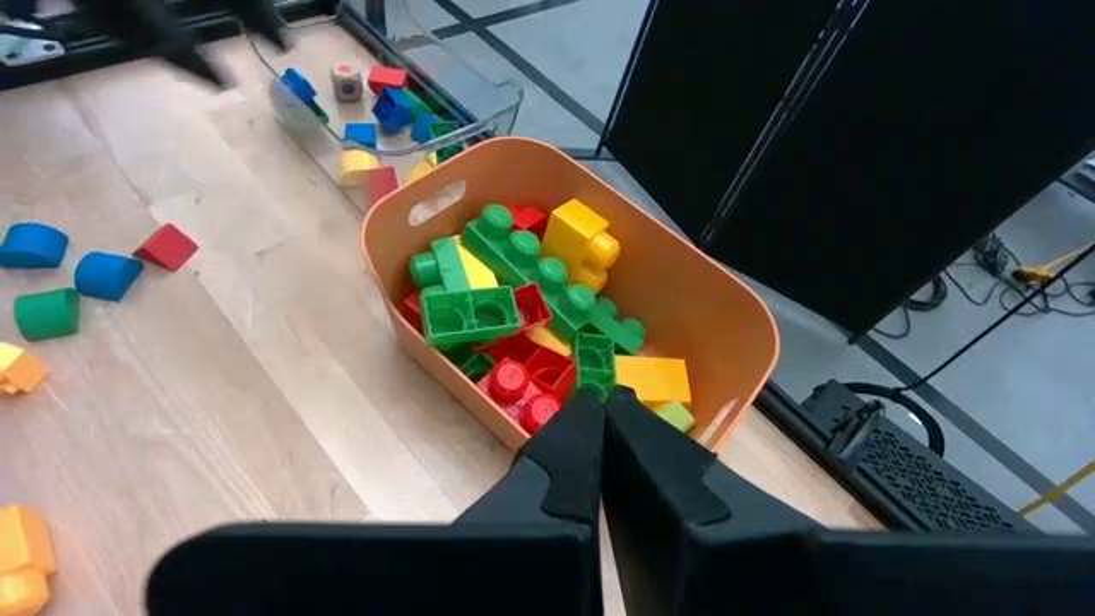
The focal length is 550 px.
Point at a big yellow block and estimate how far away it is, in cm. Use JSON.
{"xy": [579, 242], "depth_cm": 44.0}
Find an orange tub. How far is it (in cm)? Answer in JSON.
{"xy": [705, 315], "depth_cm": 42.9}
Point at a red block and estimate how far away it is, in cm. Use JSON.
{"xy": [168, 248], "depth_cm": 45.7}
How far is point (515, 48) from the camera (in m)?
2.245
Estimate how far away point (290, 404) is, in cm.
41.5
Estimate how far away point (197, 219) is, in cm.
49.2
